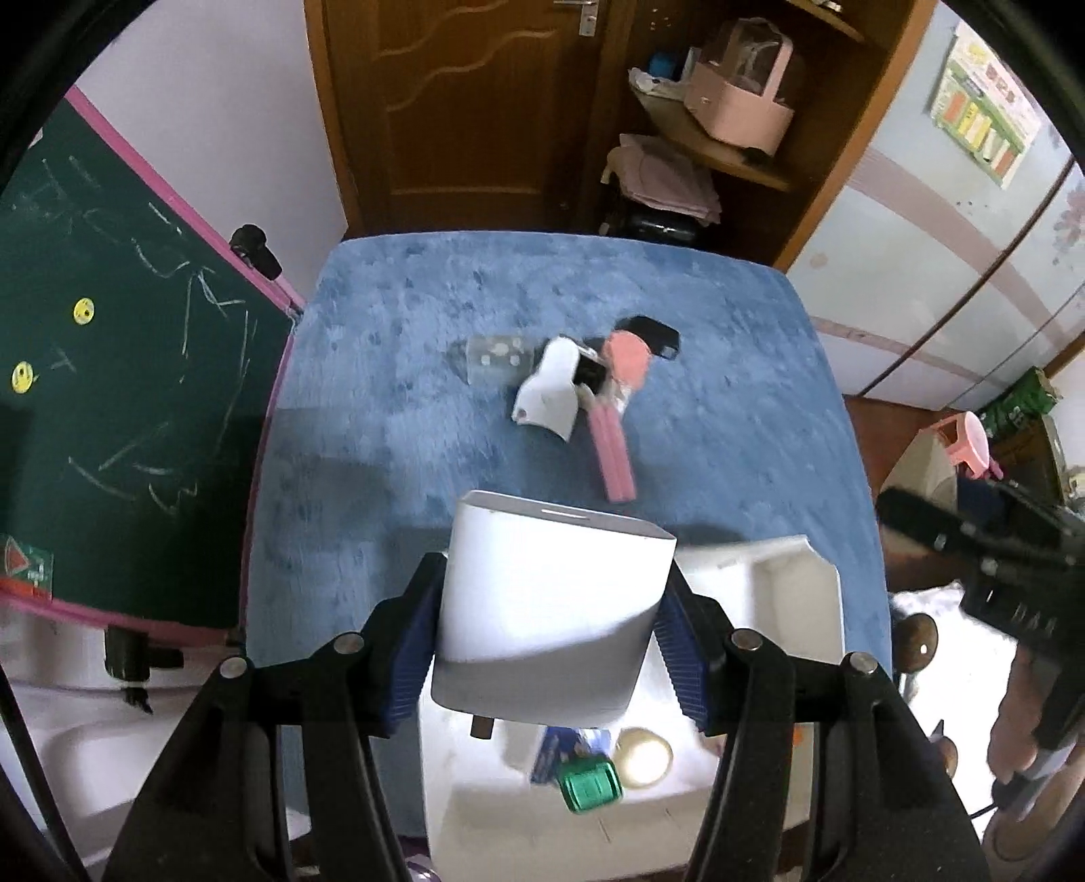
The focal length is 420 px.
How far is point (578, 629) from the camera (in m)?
0.094
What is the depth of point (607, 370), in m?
0.376
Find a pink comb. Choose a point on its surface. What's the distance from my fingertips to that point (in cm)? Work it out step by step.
Where the fingertips would meet: at (543, 562), depth ≈ 13.1 cm
Pink comb: at (610, 455), depth ≈ 34.6 cm
Ahead = object depth - fingertip depth = 34.6 - 13.1 = 21.5 cm
Right of the fingertips ≈ 5.5 cm
Down from the fingertips ≈ -3.4 cm
Distance = √(ahead² + right² + down²) = √(21.5² + 5.5² + (-3.4)²) = 22.5 cm
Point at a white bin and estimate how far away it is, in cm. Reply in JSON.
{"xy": [800, 584], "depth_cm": 29.7}
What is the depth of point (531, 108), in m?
0.931
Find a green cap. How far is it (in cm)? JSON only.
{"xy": [590, 788], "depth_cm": 20.1}
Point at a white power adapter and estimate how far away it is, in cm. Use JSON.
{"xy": [553, 604], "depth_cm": 9.3}
